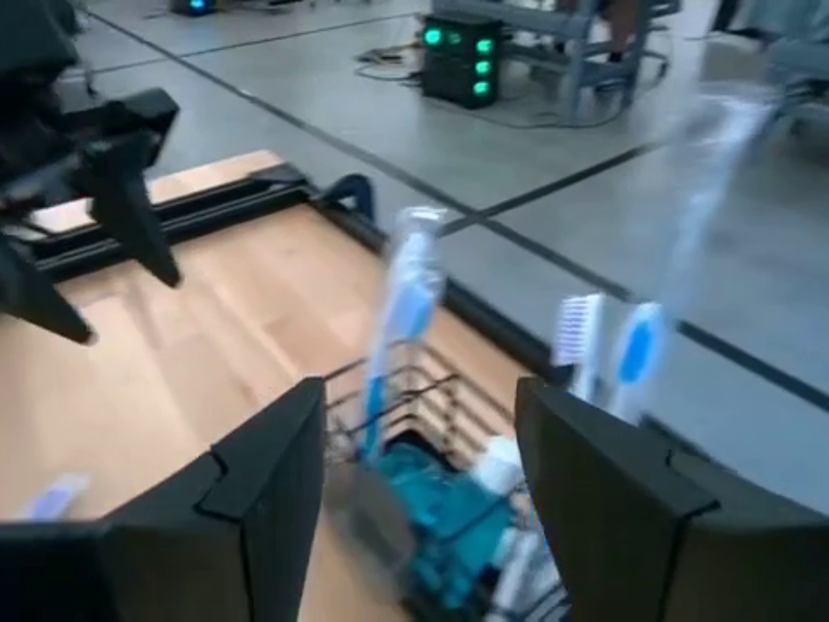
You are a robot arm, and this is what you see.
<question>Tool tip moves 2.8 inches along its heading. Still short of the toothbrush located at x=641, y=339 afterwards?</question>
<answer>yes</answer>
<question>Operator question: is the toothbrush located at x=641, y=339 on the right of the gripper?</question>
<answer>yes</answer>
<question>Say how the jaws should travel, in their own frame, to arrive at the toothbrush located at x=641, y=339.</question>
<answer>right 3.5 inches, down 1.1 inches and forward 3.7 inches</answer>
